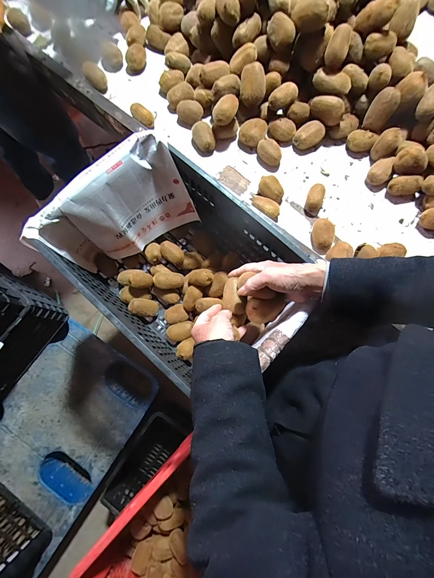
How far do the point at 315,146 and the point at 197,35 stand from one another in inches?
15.80

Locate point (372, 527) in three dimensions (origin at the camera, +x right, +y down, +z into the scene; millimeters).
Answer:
(81, 126, 135)

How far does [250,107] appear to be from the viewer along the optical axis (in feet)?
2.051

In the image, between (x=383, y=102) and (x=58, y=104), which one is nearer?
(x=383, y=102)

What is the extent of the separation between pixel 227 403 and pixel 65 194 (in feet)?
1.613

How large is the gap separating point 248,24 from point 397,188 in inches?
19.76

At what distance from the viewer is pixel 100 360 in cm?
113.5

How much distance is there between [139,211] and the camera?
0.628m

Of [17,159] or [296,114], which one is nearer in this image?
[296,114]

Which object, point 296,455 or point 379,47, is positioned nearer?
point 296,455

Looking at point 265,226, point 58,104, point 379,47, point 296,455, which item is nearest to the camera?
point 296,455

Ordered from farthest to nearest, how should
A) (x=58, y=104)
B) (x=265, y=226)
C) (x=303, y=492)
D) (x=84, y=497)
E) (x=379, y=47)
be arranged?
1. (x=84, y=497)
2. (x=58, y=104)
3. (x=379, y=47)
4. (x=265, y=226)
5. (x=303, y=492)

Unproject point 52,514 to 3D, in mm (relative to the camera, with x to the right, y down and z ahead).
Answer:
(-658, 902, 1028)

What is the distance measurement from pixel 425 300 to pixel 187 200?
0.517 meters

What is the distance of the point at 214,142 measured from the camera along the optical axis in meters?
0.620

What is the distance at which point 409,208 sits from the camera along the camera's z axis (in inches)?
23.79

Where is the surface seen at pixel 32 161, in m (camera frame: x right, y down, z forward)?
(-0.907, -0.629, 1.270)

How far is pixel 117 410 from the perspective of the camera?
3.609 ft

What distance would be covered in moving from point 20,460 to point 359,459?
1420 millimetres

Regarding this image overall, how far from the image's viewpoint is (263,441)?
32.5 centimetres

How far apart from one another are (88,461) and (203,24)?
1495 millimetres

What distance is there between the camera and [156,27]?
2.270 feet

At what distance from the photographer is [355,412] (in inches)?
8.26
